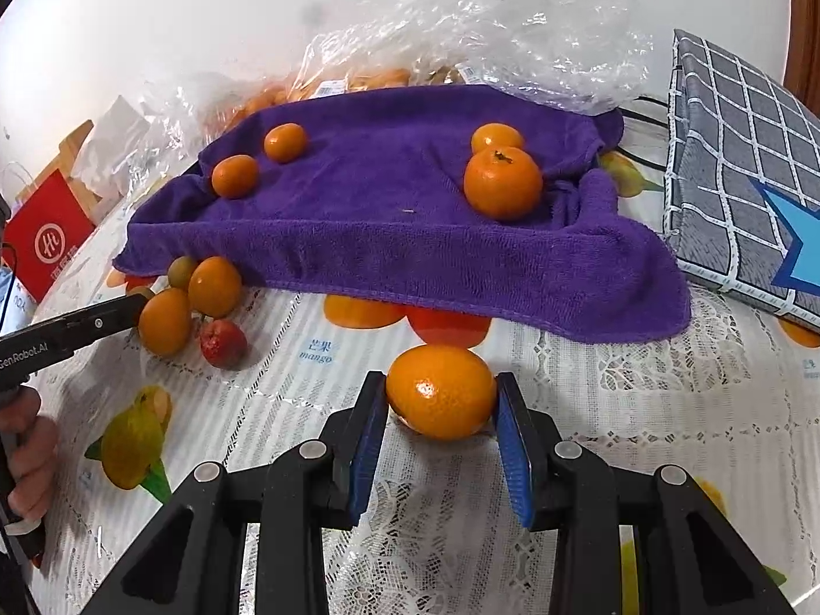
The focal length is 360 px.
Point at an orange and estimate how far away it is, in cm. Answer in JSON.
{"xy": [439, 391], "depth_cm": 10.3}
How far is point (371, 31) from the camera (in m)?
0.35
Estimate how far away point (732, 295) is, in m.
0.14
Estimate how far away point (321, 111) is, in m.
0.31
